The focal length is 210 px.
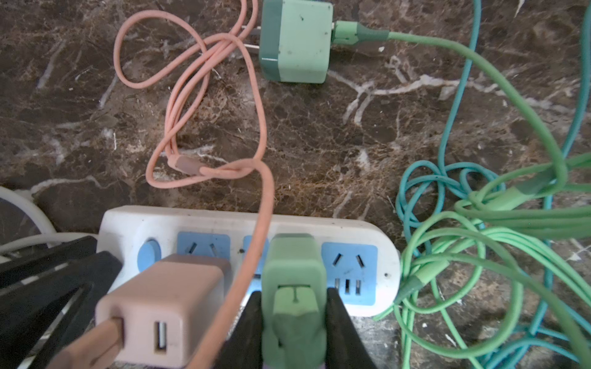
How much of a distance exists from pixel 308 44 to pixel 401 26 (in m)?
0.077

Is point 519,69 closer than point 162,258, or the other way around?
point 162,258

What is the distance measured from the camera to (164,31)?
16.0 cm

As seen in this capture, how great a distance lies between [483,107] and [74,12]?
31.7 centimetres

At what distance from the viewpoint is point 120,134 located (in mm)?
162

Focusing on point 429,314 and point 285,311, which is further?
point 429,314

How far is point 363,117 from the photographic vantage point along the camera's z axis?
0.153 m

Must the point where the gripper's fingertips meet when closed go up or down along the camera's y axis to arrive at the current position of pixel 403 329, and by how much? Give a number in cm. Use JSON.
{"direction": "down", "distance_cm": 4.1}

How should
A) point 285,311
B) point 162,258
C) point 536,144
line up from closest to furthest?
1. point 285,311
2. point 162,258
3. point 536,144

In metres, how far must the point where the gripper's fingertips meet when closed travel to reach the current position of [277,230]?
0.041

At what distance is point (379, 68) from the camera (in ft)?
0.498

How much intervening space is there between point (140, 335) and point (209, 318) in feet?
0.086

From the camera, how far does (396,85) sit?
151 mm

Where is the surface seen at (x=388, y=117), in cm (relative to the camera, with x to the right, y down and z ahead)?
(6.8, -4.5, 15.2)

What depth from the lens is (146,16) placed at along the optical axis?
15.3cm

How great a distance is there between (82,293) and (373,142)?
0.197 metres

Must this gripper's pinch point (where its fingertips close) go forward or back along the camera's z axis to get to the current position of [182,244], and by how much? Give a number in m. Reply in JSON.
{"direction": "forward", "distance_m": 0.035}

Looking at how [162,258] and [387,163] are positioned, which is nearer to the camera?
[162,258]

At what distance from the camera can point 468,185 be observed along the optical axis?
135 mm

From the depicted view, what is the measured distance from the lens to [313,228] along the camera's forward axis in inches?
4.91

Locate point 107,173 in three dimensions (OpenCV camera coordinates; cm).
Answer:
(-14.7, -0.6, 16.2)

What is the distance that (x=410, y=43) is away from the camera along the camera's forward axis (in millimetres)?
151

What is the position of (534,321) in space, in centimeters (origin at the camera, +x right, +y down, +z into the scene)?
(15.8, 8.6, 13.6)

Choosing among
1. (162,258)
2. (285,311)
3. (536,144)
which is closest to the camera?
(285,311)

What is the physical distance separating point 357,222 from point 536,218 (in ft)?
0.254

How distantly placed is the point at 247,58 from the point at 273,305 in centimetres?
14.0

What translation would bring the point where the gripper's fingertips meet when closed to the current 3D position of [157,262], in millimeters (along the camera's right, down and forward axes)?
(-74, -9, 19)
